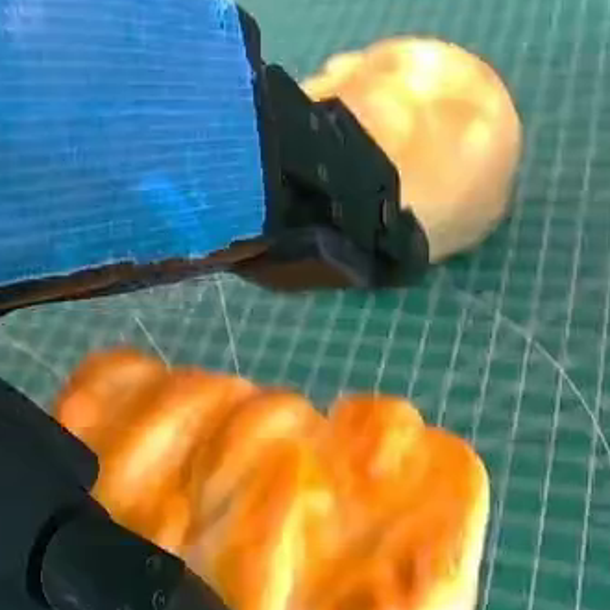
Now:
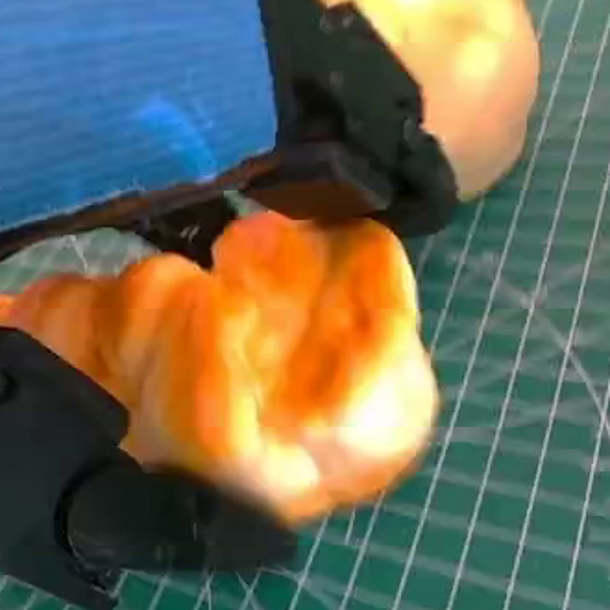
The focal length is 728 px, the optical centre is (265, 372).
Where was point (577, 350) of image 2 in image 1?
[568, 371]
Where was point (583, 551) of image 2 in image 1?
[589, 533]
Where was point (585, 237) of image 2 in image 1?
[566, 279]
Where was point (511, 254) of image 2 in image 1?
[506, 293]
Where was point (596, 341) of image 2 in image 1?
[583, 363]
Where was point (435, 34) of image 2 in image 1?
[442, 113]
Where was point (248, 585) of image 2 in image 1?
hidden
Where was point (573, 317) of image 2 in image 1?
[563, 344]
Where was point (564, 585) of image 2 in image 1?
[577, 558]
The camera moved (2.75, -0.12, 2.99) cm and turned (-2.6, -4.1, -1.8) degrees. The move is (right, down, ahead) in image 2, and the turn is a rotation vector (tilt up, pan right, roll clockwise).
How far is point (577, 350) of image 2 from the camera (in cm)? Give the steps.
In image 1: (568, 371)
Lens distortion: small
Without the rotation = (568, 371) rotated by (2.6, 4.1, 1.8) degrees = (632, 348)
Disparity in x = 632 - 577 = 55 px
Pixels from centre = 632 - 265 = 367 px
Depth = (focal length * move right - pixels from centre * move ahead) / disparity = (728 * 2.75 - 367 * 2.99) / 55 = (2002 - 1097.33) / 55 = 904.67 / 55 = 16.4 cm
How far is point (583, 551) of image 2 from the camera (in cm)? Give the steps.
In image 1: (589, 533)
Lens distortion: small
Without the rotation = (589, 533) rotated by (2.6, 4.1, 1.8) degrees = (645, 515)
Disparity in x = 645 - 583 = 62 px
Pixels from centre = 645 - 265 = 380 px
Depth = (focal length * move right - pixels from centre * move ahead) / disparity = (728 * 2.75 - 380 * 2.99) / 62 = (2002 - 1136.2) / 62 = 865.8 / 62 = 14.0 cm
